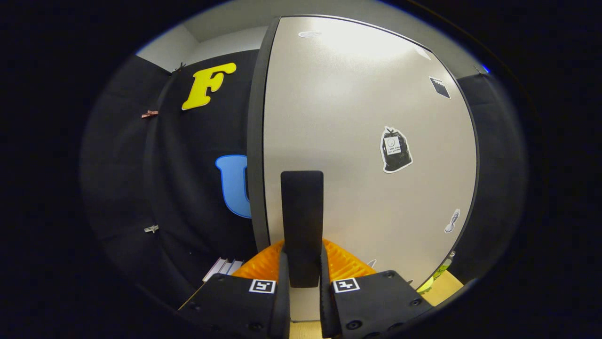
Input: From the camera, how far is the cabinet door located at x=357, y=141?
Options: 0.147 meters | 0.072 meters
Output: 0.147 meters
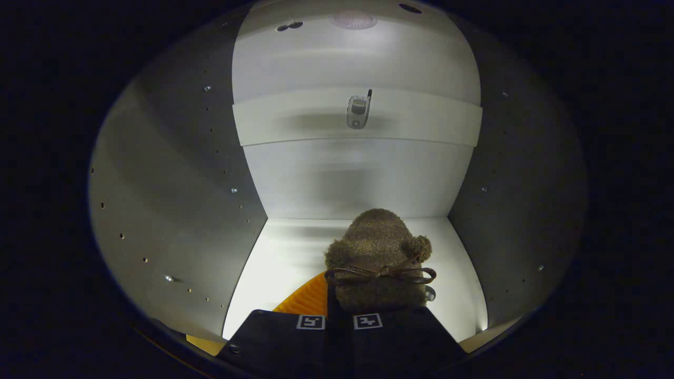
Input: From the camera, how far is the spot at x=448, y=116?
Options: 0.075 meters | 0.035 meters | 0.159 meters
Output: 0.159 meters
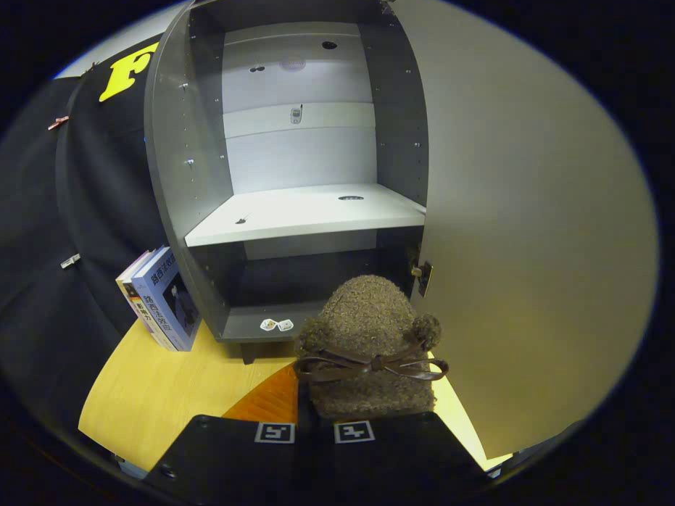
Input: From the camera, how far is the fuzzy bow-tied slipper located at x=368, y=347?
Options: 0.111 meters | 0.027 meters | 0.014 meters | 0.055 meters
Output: 0.111 meters
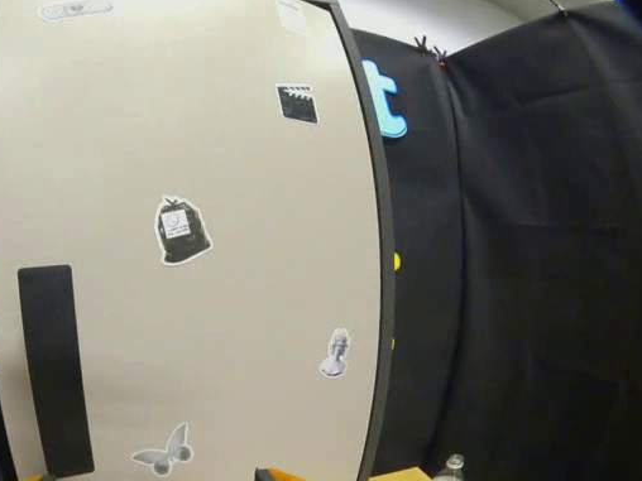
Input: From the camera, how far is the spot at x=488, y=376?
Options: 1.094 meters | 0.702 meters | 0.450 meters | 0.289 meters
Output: 1.094 meters
